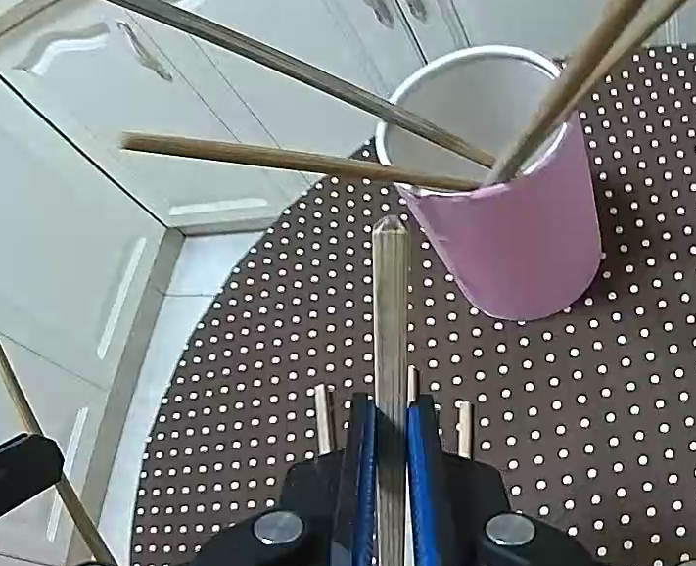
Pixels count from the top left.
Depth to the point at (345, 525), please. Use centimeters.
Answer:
8 centimeters, roughly.
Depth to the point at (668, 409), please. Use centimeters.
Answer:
23 centimeters, roughly.
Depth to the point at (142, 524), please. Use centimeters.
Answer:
32 centimeters, roughly.
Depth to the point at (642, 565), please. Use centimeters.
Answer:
20 centimeters, roughly.
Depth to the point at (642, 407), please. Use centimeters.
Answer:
23 centimeters, roughly.
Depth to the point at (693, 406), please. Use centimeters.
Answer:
22 centimeters, roughly.
